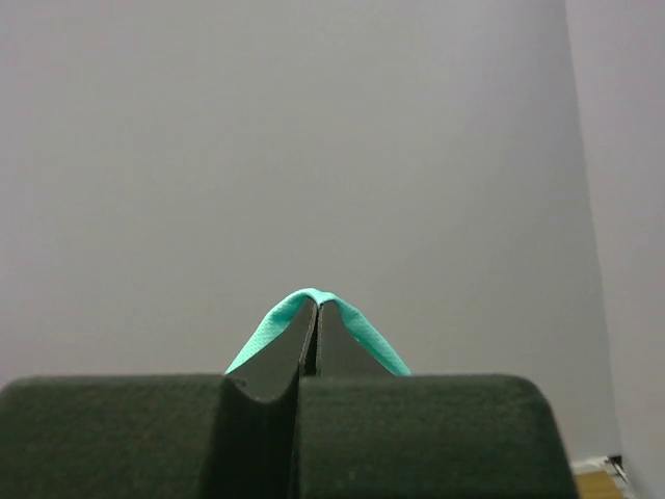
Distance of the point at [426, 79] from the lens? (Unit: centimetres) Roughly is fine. 58
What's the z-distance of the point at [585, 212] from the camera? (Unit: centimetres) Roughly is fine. 61
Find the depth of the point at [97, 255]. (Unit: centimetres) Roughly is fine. 70
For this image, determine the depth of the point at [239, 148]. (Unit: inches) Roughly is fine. 25
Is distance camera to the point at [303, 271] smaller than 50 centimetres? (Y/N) N
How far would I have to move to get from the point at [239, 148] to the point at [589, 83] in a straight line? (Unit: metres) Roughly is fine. 0.50
